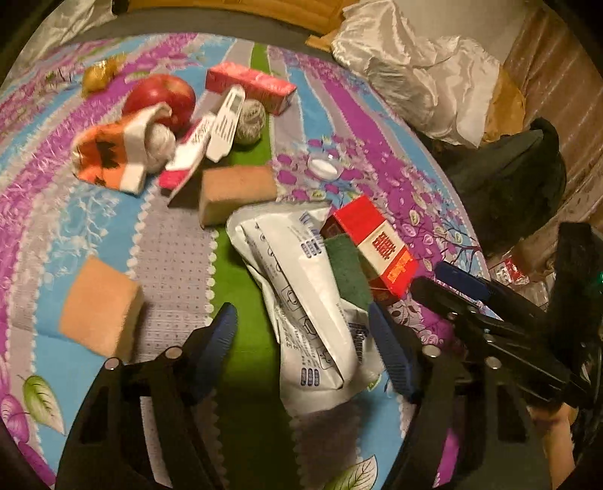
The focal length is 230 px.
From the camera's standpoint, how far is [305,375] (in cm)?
10.4

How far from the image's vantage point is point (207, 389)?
2.70 inches

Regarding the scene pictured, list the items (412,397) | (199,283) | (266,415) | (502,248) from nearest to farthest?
(412,397), (266,415), (199,283), (502,248)

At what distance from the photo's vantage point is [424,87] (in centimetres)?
78.8

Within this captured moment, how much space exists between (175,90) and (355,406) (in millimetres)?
295

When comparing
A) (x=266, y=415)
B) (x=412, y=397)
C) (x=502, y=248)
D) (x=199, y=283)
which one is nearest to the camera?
(x=412, y=397)

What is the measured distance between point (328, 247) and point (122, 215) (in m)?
0.147

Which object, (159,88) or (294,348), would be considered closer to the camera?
(294,348)

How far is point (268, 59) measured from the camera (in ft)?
1.356

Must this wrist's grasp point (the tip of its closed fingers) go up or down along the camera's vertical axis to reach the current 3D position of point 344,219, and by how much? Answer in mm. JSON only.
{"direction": "up", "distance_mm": 57}

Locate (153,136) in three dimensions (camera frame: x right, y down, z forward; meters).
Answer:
(-0.109, -0.082, 0.127)

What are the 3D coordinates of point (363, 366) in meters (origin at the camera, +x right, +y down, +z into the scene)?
(0.033, 0.064, 0.111)

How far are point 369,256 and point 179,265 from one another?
133 mm

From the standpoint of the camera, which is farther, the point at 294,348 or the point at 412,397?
the point at 294,348

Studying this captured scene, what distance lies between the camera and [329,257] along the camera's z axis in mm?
139

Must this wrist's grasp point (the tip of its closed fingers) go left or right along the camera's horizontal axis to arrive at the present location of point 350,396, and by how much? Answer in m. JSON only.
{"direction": "right", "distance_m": 0.026}

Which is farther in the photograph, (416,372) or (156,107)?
(156,107)

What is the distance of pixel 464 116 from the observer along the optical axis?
2.849 feet

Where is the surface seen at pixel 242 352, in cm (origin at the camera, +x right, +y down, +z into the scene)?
(-3.6, 6.1, 12.3)

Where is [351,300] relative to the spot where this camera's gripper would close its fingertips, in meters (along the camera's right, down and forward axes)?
(0.028, -0.004, 0.001)

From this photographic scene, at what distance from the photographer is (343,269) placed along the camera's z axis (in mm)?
140

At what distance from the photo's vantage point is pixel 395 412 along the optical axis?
5.25 inches

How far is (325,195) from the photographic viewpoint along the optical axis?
0.216 meters

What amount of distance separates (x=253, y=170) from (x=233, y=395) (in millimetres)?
144

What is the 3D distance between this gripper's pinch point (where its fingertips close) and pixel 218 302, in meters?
0.052

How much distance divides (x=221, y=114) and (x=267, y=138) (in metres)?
0.090

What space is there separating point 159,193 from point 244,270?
0.090 metres
